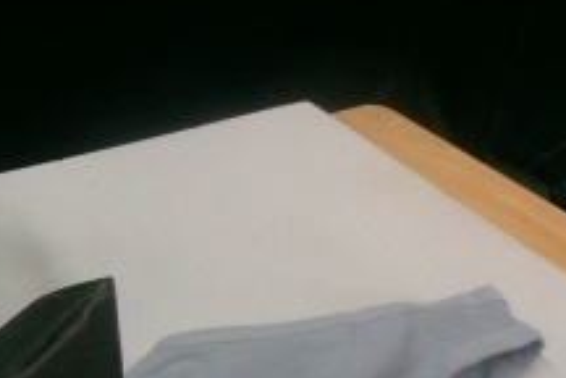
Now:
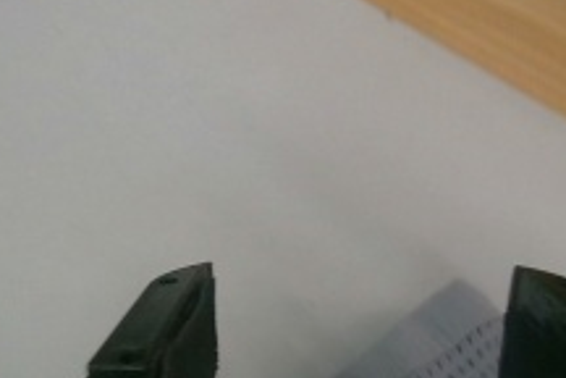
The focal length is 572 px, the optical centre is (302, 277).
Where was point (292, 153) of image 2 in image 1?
[392, 241]
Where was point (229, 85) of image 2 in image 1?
[362, 209]
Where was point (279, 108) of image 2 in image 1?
[386, 223]
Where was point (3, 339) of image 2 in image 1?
[253, 287]
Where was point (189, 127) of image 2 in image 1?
[342, 223]
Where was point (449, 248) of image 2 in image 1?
[465, 289]
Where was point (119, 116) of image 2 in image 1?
[307, 213]
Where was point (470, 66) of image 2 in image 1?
[484, 221]
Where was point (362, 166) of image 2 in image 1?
[426, 252]
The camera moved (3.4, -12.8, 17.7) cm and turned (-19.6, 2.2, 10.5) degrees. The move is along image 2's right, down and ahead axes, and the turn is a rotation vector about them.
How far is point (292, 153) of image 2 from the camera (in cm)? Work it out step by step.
In image 1: (392, 241)
Lens distortion: small
Corrected for the turn = (392, 241) rotated by (19.6, -2.2, -10.5) degrees = (349, 18)
Disparity in y = 18 - 153 = -135 px
Pixels from centre = 18 - 277 = -259 px
Depth = (focal length × move down - pixels from centre × move ahead) / disparity = (572 × (-12.8) - (-259) × 17.7) / (-135) = (-7321.6 - (-4584.3)) / (-135) = -2737.3 / (-135) = 20.3 cm
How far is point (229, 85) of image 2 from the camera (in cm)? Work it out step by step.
In image 1: (362, 209)
Lens distortion: small
Corrected for the turn = (362, 209) rotated by (19.6, -2.2, -10.5) degrees = (311, -14)
Disparity in y = -14 - 85 = -99 px
Pixels from centre = -14 - 277 = -291 px
Depth = (focal length × move down - pixels from centre × move ahead) / disparity = (572 × (-12.8) - (-291) × 17.7) / (-99) = (-7321.6 - (-5150.7)) / (-99) = -2170.9 / (-99) = 21.9 cm
